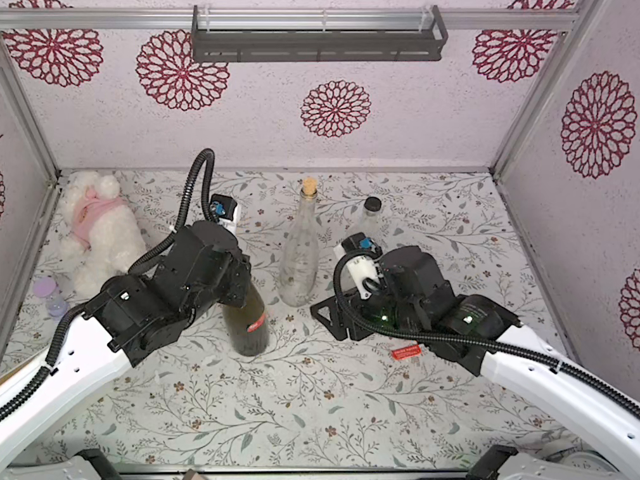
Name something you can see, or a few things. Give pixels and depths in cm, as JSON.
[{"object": "tall clear corked bottle", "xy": [294, 288], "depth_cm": 102.2}, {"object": "dark green wine bottle", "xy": [247, 327], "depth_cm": 80.8}]
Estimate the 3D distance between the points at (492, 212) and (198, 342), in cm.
77.2
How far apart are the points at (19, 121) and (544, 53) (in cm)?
119.5
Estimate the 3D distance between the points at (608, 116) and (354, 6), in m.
0.53
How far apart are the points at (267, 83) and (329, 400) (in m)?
0.69
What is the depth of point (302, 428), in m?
0.83
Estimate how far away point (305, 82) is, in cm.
108.9
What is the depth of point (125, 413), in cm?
85.4
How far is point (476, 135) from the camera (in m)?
1.20
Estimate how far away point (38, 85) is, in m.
1.08
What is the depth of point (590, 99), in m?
0.95
